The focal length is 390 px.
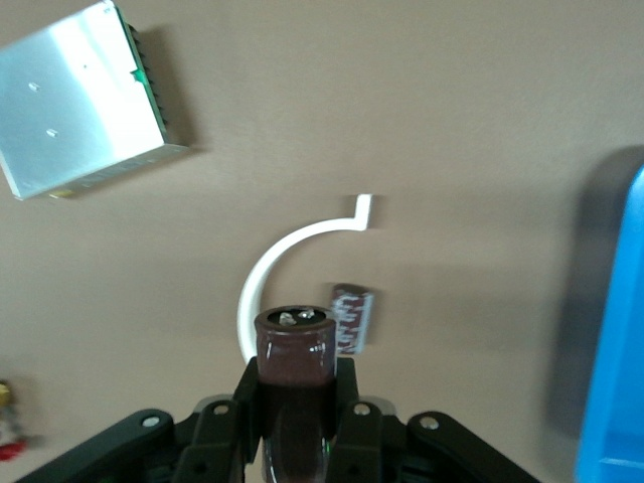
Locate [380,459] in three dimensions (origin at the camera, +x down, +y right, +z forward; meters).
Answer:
(0.049, 0.013, 0.090)

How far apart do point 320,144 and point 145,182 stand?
0.15 m

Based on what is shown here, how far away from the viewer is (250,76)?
289 mm

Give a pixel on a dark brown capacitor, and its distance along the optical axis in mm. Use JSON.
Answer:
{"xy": [294, 353], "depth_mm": 130}

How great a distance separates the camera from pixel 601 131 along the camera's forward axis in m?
0.26

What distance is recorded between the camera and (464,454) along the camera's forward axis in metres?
0.10

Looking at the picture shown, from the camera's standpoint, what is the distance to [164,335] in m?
0.34

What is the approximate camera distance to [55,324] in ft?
1.16

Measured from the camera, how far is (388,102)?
278 mm

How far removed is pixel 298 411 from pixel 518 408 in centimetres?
24.6

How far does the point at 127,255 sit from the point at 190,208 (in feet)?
0.24

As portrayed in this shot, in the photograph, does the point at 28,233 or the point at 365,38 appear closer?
the point at 365,38

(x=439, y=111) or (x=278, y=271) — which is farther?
(x=278, y=271)

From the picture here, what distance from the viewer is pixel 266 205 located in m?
0.30

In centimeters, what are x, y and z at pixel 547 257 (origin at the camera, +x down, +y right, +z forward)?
(0.8, 16.1, 28.0)

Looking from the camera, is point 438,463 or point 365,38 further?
point 365,38

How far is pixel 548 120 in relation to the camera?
0.868ft

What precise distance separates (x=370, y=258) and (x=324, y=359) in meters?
0.17
